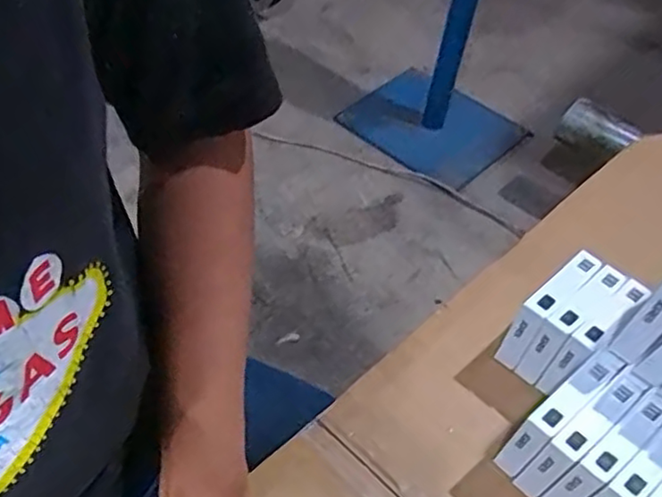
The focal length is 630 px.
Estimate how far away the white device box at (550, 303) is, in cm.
55.7
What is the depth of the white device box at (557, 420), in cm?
50.4
